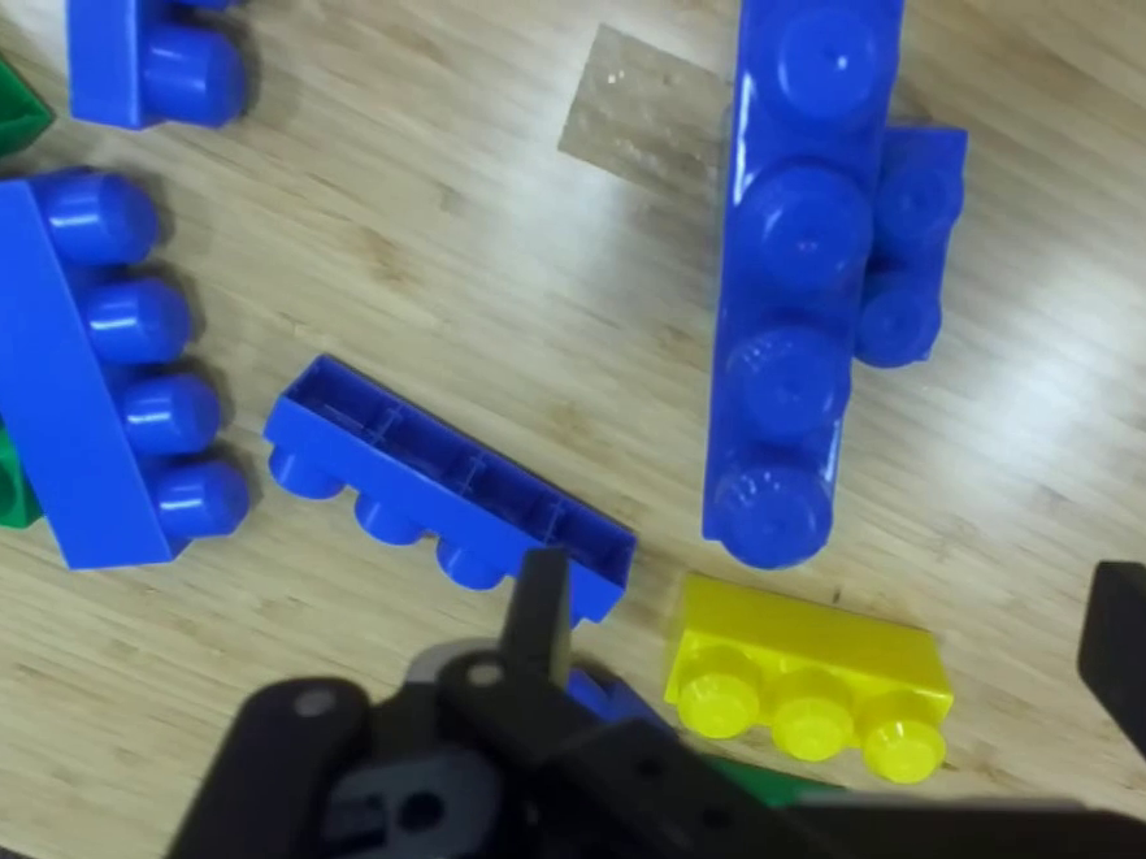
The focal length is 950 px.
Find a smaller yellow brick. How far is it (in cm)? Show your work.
Position in the image: (807, 664)
Edges: (670, 648), (946, 715)
Size in pixels = √((946 − 670)² + (715 − 648)²) = 284 px
Actual size ≈ 9.6 cm
Depth = focal length × actual size ÷ size in pixels = 950 × 9.6 ÷ 284 = 32.1 cm
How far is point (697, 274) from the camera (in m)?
0.304
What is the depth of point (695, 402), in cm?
32.3
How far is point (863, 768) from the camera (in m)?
0.387
